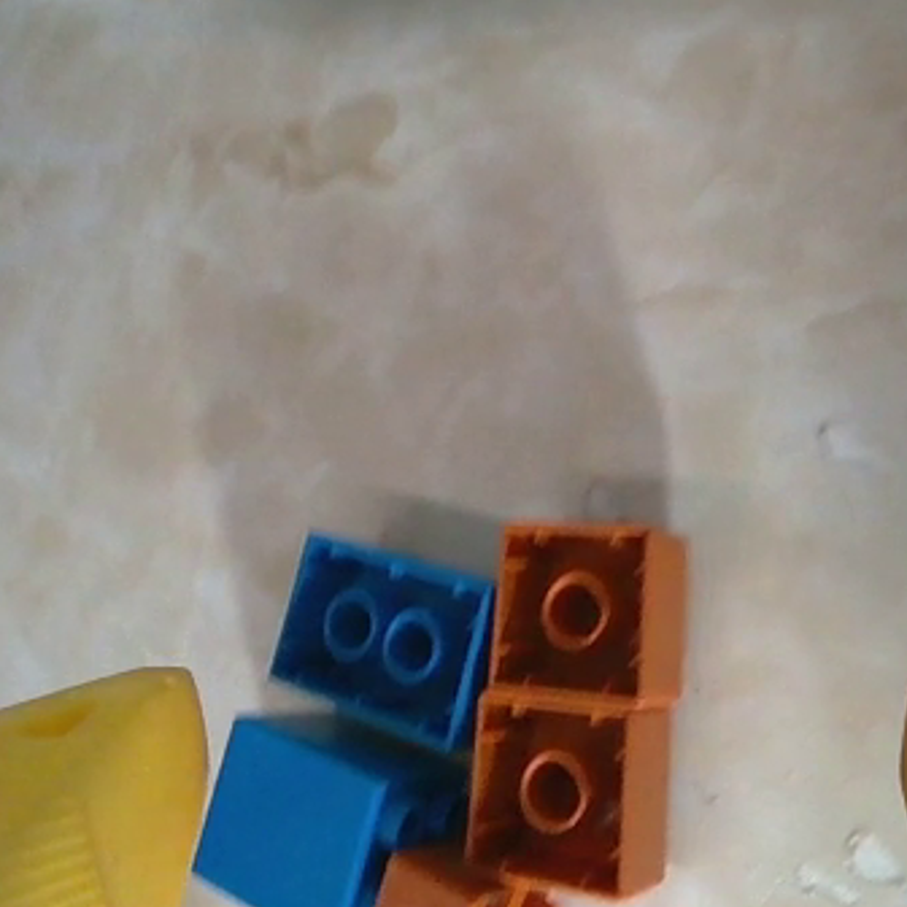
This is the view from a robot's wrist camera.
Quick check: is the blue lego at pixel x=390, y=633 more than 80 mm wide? no
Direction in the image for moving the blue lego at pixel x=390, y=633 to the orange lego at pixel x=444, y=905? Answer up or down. down
